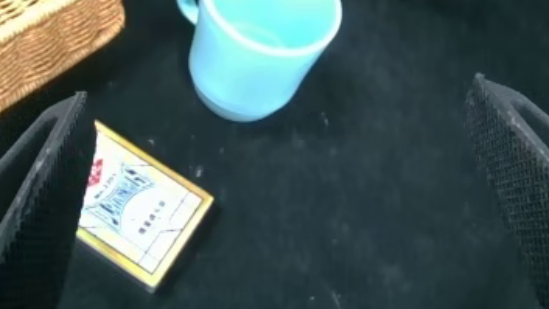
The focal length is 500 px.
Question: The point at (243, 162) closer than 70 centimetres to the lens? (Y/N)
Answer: Y

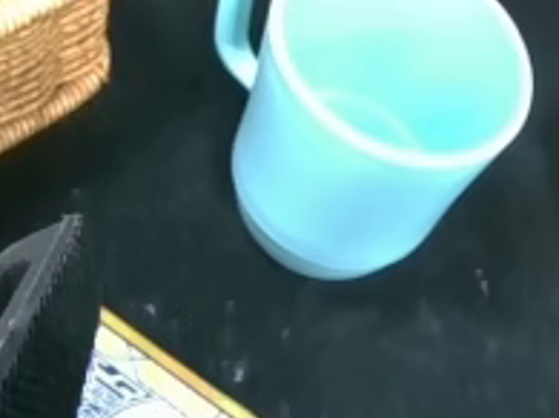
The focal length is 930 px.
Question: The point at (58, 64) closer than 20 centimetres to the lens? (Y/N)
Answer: N

